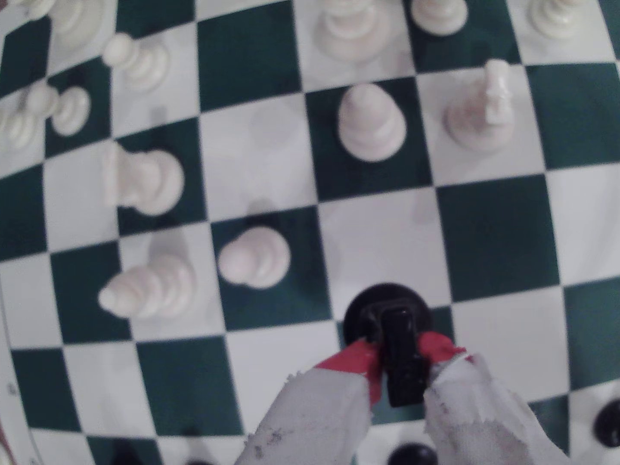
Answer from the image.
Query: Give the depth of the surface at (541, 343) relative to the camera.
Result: about 0.155 meters
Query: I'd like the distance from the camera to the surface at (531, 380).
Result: about 0.155 meters
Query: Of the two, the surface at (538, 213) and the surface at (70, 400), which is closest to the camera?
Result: the surface at (538, 213)
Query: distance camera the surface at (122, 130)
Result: about 0.183 meters
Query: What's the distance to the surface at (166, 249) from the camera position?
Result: about 0.178 meters
